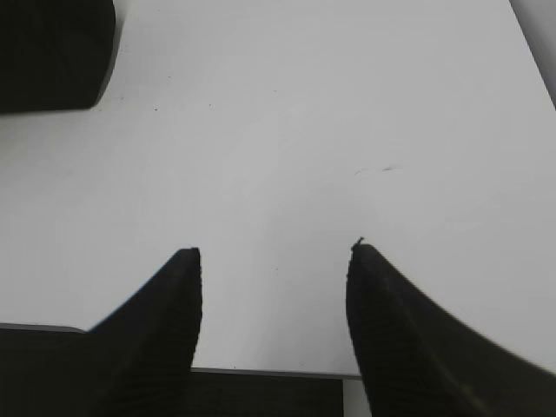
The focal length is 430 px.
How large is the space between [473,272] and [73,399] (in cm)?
31.9

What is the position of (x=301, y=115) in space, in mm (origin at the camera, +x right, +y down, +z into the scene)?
(20, -75, 411)

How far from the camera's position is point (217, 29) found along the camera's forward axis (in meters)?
0.480

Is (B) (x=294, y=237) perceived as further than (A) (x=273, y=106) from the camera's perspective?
No

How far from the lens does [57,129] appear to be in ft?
1.350

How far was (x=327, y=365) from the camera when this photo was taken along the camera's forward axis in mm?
291

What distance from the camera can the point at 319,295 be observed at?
31.6cm

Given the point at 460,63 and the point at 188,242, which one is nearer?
the point at 188,242

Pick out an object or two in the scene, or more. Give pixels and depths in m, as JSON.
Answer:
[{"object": "bag", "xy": [53, 53], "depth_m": 0.380}]

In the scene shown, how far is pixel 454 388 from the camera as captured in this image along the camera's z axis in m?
0.060

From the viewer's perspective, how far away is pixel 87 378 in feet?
0.206

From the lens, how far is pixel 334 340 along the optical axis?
0.300 metres

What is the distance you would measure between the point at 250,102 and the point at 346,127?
0.098 metres

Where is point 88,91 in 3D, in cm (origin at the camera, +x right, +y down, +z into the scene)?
(-18.6, -9.8, 41.7)

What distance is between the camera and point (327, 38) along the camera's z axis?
467 millimetres

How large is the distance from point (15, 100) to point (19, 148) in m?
0.050

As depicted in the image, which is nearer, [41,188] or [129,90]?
[41,188]

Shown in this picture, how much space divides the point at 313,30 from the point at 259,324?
32.6 cm
